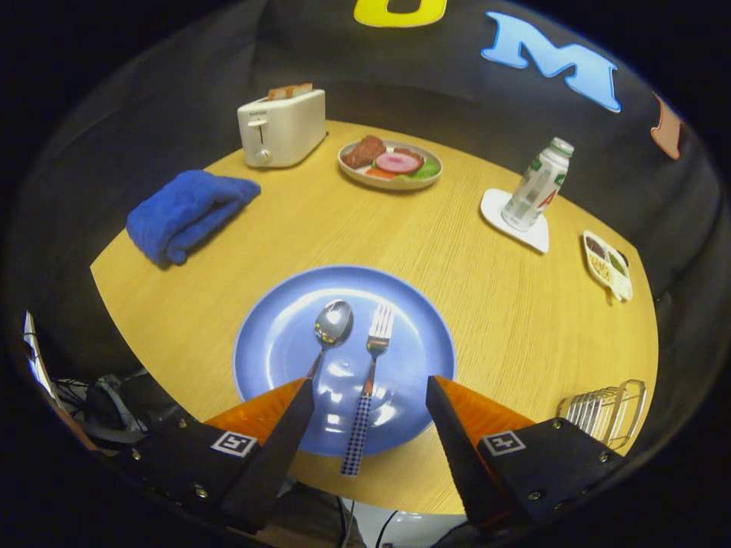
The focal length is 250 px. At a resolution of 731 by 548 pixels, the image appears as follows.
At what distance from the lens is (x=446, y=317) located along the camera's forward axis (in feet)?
0.868

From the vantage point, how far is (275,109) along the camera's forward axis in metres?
0.316

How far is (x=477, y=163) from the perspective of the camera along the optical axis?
51.4 centimetres

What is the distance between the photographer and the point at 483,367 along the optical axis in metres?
0.229

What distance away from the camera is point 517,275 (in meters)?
0.308

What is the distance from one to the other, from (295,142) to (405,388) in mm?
478

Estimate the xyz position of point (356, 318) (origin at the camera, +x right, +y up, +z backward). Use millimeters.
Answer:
(-9, -51, -248)

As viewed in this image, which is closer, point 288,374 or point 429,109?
point 288,374

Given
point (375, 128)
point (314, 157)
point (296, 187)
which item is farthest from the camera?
point (375, 128)

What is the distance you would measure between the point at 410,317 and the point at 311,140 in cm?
45.2

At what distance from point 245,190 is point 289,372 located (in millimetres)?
322

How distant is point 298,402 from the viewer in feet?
0.375

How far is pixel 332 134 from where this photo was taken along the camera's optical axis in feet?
1.855

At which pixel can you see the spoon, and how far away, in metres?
(330, 327), 0.230 metres

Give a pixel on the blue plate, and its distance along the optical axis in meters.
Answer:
(263, 342), 0.215 meters

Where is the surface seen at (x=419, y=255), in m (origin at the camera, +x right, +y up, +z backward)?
(0.069, 0.028, -0.317)

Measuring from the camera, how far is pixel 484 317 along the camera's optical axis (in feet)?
0.876

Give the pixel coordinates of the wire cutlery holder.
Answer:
(604,411)

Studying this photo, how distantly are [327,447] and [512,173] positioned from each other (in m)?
0.701

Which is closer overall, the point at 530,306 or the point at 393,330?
the point at 393,330

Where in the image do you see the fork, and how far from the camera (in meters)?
[369,373], 0.213 meters
